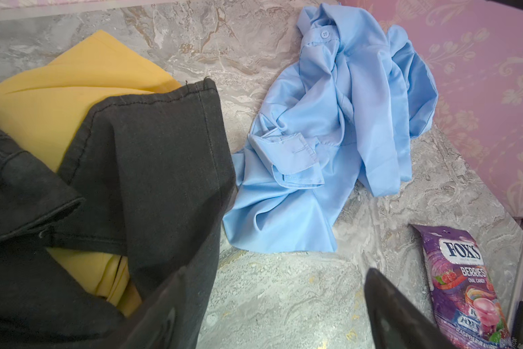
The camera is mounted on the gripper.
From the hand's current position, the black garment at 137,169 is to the left.
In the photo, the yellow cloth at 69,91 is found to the left of the gripper.
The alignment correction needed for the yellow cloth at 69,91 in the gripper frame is 18.2 centimeters to the left and 4.0 centimeters up.
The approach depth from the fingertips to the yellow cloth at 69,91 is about 14.4 centimeters.
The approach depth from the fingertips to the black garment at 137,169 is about 9.8 centimeters.
